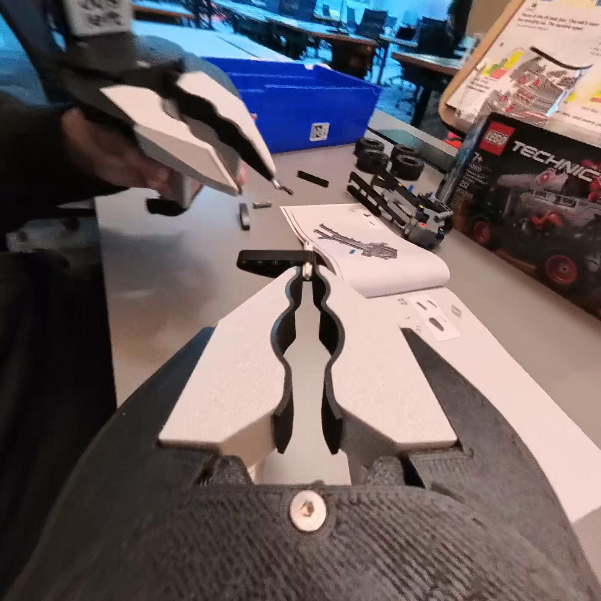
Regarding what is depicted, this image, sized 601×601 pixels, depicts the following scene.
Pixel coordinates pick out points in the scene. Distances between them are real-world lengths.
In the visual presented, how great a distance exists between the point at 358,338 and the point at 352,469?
0.403 feet

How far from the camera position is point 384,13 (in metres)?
3.240

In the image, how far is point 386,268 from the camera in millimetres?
296

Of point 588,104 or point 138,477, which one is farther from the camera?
point 588,104

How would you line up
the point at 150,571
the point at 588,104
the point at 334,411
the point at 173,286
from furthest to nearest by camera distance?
the point at 588,104 > the point at 173,286 > the point at 334,411 > the point at 150,571

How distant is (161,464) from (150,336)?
193 millimetres

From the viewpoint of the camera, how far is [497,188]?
367mm

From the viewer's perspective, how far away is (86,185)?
28.3cm

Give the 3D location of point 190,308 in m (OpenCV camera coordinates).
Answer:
(-0.092, 0.007, 0.259)

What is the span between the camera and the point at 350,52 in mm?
3253

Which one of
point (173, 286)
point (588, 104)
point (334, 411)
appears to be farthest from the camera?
point (588, 104)

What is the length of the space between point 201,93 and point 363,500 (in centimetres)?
22.8

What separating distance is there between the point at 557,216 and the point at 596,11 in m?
0.314

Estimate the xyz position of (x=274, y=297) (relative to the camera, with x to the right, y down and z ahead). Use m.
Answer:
(-0.009, -0.001, 0.108)

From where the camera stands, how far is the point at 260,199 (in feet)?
1.351

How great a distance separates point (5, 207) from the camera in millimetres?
282

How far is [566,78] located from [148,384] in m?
0.599

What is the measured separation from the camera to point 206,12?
4.458 m

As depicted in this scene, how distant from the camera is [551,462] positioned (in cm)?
20.1

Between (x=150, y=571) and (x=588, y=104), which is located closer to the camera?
(x=150, y=571)

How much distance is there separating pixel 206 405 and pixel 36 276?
1.007ft

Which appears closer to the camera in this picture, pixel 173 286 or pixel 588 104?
pixel 173 286

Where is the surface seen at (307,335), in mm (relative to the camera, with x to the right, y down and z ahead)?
(6, 29, 255)
